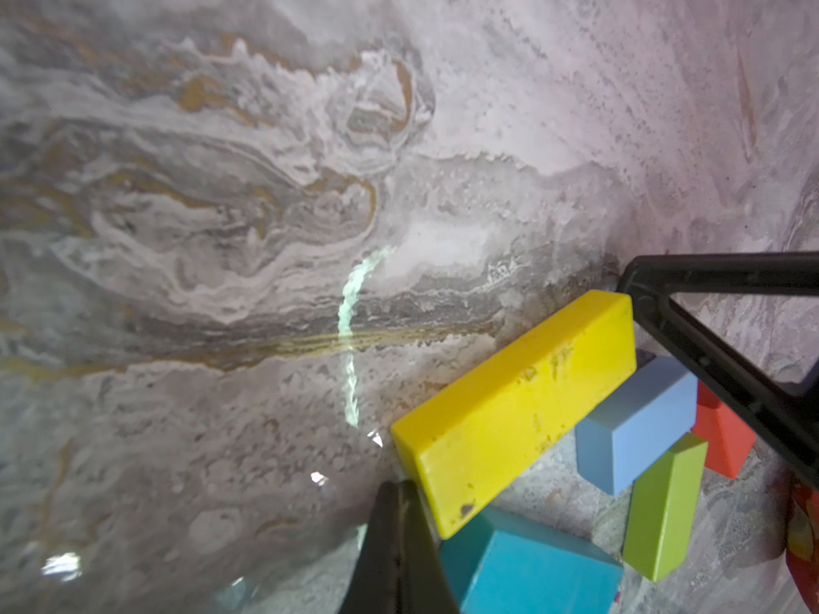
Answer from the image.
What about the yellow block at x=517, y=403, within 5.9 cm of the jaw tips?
yes
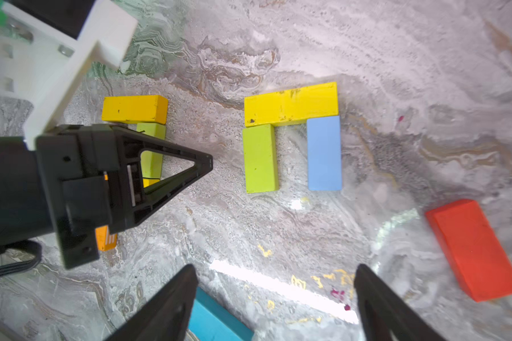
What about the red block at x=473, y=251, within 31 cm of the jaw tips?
yes
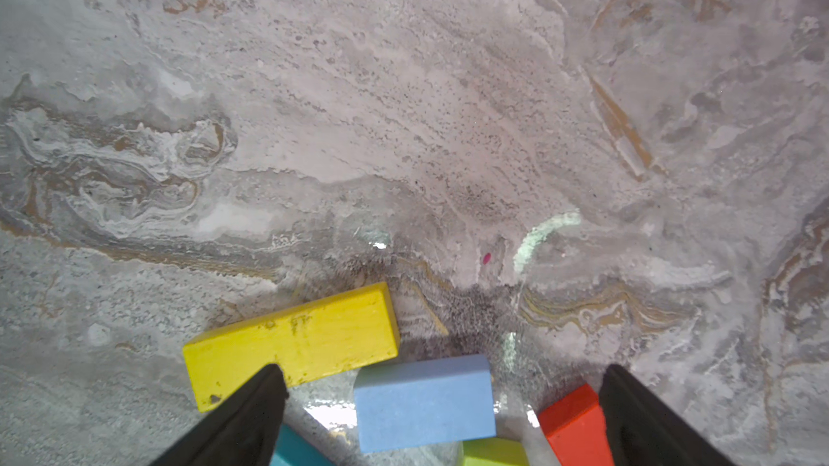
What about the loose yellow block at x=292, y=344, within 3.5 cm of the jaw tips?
no
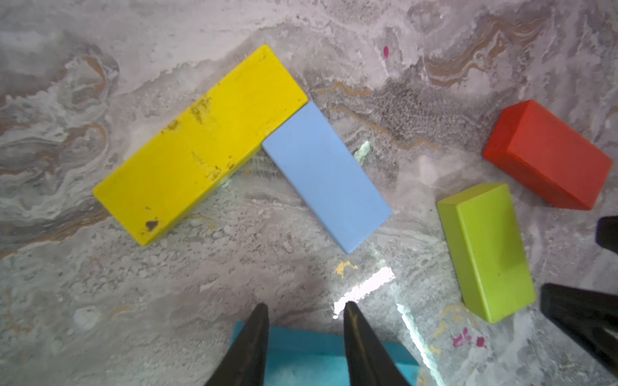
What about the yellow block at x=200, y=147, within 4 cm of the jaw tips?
no
